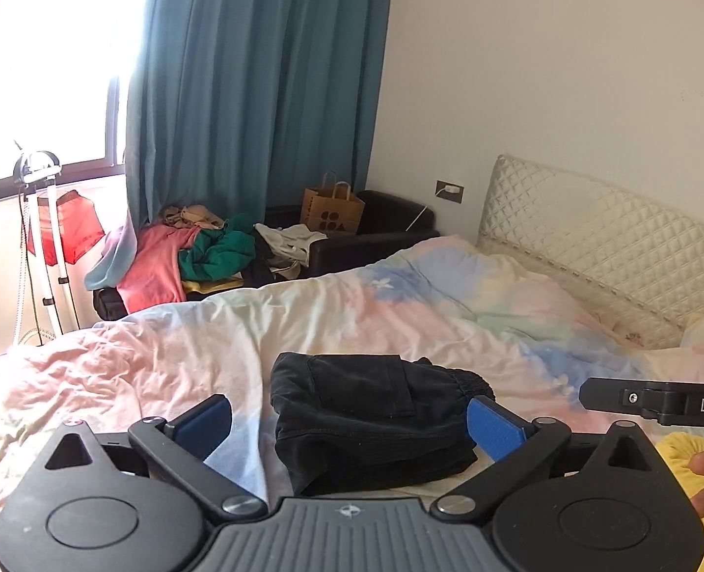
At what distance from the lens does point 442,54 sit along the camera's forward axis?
162.5cm

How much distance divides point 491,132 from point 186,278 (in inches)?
58.49

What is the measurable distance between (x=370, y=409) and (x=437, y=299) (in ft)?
2.11

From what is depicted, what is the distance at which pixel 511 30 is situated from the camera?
1.29 m

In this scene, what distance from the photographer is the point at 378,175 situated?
85.79 inches

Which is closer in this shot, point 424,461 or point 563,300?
point 424,461

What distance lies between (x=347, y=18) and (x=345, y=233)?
1320 mm

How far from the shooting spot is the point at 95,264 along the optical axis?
134.9 centimetres

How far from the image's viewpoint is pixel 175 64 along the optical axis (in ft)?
4.42

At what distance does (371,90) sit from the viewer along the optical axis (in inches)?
79.34

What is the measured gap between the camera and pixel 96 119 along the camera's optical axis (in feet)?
4.65

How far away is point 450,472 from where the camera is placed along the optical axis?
513 millimetres

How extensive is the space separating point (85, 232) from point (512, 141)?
1864mm

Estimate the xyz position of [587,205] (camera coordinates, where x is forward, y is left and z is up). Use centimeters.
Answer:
(119.3, -91.8, 32.9)

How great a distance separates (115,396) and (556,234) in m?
1.55

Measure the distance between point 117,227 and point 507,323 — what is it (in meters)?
1.60

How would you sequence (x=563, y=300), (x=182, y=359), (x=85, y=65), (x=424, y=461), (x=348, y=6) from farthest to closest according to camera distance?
(x=348, y=6) > (x=85, y=65) > (x=563, y=300) > (x=182, y=359) > (x=424, y=461)

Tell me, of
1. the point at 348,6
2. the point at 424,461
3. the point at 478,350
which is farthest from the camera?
the point at 348,6

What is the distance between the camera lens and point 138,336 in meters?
0.73

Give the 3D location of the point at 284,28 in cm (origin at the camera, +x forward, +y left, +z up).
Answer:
(156.7, 35.4, 137.5)

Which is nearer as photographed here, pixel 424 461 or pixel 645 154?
pixel 424 461

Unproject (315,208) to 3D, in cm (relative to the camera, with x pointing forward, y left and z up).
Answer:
(189.4, 18.9, 40.9)

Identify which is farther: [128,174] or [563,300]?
[128,174]
